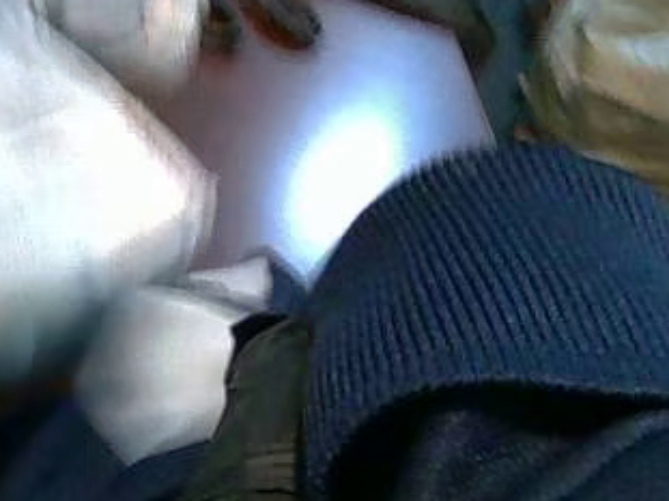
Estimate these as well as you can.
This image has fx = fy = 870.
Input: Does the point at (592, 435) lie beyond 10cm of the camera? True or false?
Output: False.
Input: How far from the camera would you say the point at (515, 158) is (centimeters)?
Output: Roughly 9cm.
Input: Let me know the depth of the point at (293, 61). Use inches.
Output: Roughly 17in.
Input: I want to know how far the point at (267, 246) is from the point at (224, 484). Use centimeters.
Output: Roughly 26cm.
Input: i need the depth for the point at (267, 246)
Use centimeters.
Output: Roughly 33cm.
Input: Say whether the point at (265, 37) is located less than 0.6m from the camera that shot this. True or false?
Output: True.
